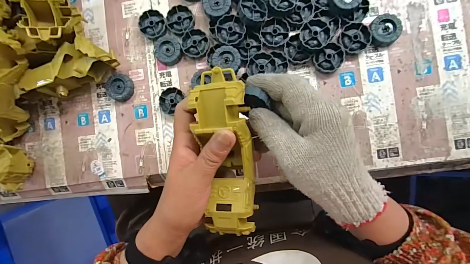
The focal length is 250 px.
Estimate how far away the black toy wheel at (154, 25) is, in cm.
35.8
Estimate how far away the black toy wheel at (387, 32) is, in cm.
32.7
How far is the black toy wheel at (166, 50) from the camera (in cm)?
35.9
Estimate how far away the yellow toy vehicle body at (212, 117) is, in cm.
25.9
